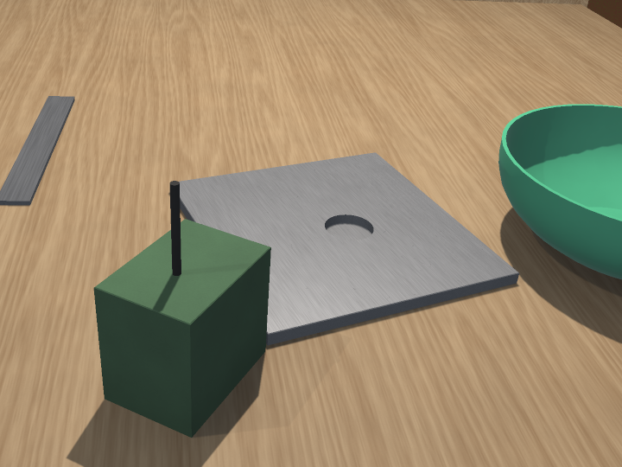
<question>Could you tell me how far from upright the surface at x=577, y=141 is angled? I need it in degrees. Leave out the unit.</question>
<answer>27</answer>
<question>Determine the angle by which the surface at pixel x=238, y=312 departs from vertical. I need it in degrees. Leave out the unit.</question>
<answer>0</answer>
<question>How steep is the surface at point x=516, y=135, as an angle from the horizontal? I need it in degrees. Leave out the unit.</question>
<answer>83</answer>
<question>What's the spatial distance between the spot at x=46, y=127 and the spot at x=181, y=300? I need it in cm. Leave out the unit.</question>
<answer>41.0</answer>
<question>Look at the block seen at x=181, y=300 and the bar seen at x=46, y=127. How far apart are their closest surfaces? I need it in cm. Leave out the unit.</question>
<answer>19.8</answer>
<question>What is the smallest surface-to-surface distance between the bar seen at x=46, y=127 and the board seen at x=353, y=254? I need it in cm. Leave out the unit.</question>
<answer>10.9</answer>
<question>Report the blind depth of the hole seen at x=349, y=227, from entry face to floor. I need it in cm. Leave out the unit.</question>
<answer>0.8</answer>
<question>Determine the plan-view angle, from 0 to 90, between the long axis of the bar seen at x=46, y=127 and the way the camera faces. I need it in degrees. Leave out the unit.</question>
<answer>9</answer>
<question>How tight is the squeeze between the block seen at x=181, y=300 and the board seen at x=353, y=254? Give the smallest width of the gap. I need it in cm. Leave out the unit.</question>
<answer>0.6</answer>
